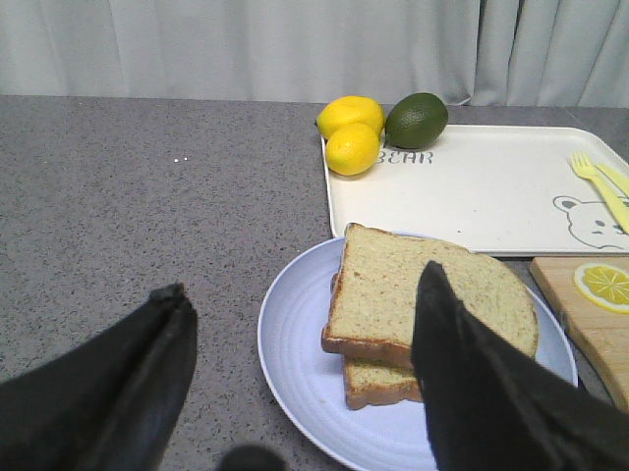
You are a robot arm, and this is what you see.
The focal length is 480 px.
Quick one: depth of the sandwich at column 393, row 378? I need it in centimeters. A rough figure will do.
~33 centimeters.

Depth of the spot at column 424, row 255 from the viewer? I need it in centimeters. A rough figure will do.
~37 centimeters.

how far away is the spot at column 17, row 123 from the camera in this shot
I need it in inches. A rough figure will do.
~25 inches.

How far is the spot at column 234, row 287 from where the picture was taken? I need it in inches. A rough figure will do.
~17 inches.

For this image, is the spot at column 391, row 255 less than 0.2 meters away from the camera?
No.

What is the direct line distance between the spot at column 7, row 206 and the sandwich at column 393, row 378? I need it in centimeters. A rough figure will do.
~43 centimeters.

